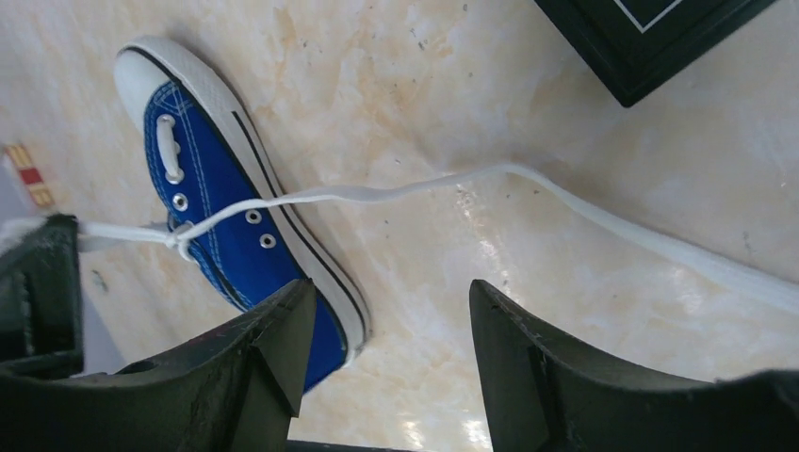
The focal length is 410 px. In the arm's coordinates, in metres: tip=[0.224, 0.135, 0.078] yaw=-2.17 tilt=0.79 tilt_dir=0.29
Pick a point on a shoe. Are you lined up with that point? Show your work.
Shoe: pixel (259, 251)
Where the gripper would land, going straight down: (474, 229)
Offset right in the image ≈ -0.107 m
Offset up in the image ≈ -0.026 m
Image right, in the arm's axes = (cos(yaw), sin(yaw)) = (cos(-2.17), sin(-2.17)) = (-0.564, -0.826)
Image up, in the arm's axes = (-sin(yaw), cos(yaw)) = (0.826, -0.564)
Move = offset right × image right + offset up × image up = -0.107 × (-0.564, -0.826) + (-0.026) × (0.826, -0.564) = (0.039, 0.103) m
New position = tip + move = (0.224, 0.135) + (0.039, 0.103) = (0.263, 0.238) m
Distance to move = √(0.039² + 0.103²) = 0.110 m
Lined up (within 0.02 m)? 0.110 ≥ 0.02, so no
